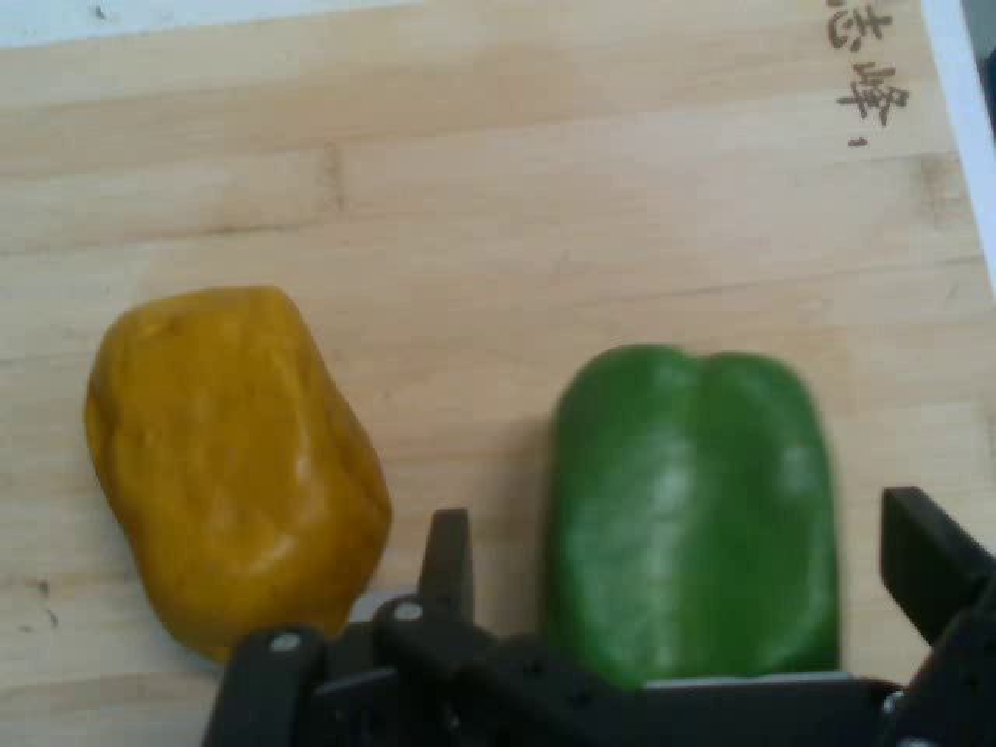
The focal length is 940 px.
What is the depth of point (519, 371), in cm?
25.9
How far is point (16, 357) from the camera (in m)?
0.264
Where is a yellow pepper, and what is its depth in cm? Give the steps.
Pixel: (235, 459)
Endpoints: (116, 520), (357, 417)
Size in the image = √((357 − 116)² + (520 − 417)²) = 262 px
Actual size ≈ 5.7 cm
Distance = focal length × actual size / size in the image = 940 × 5.7 / 262 = 20.5 cm
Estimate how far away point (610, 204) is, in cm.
27.1
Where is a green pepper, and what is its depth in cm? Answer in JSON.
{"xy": [693, 514], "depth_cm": 19.3}
